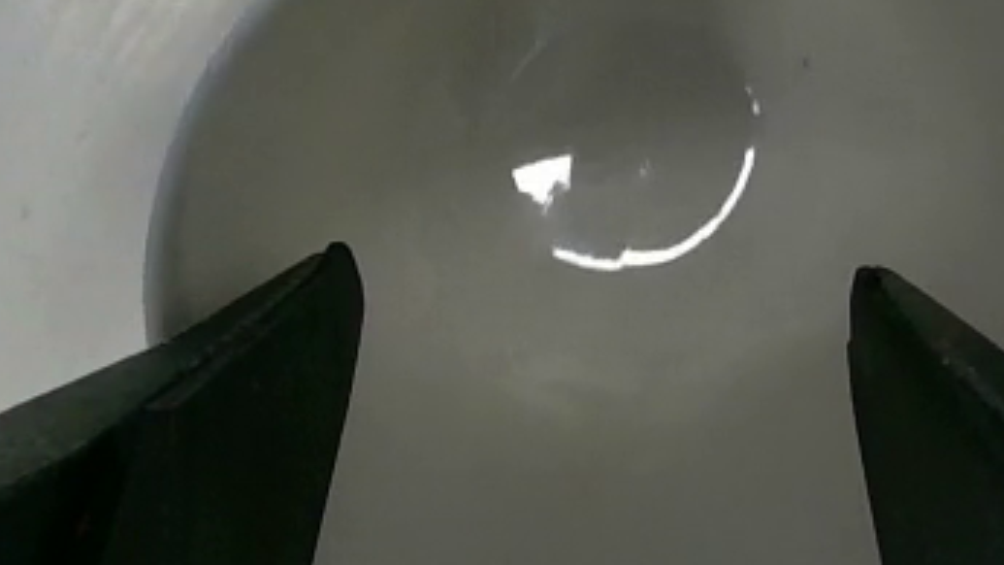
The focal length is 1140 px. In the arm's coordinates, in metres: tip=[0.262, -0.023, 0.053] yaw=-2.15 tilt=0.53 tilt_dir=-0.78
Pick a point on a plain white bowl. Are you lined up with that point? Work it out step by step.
Plain white bowl: at (635, 80)
Where the gripper would land: (585, 172)
Offset right in the image ~ 0.008 m
Offset up in the image ~ 0.015 m
Image right, in the arm's axes = (cos(yaw), sin(yaw)) = (cos(-2.15), sin(-2.15)) = (-0.547, -0.837)
Image up, in the arm's axes = (-sin(yaw), cos(yaw)) = (0.837, -0.547)
Move = offset right * image right + offset up * image up = 0.008 * (-0.547, -0.837) + 0.015 * (0.837, -0.547) = (0.008, -0.015) m
Target = tip + move = (0.262, -0.023) + (0.008, -0.015) = (0.270, -0.038) m
Distance to move = sqrt(0.008**2 + (-0.015)**2) = 0.017 m
Lined up (within 0.02 m)? 0.017 < 0.02, so yes
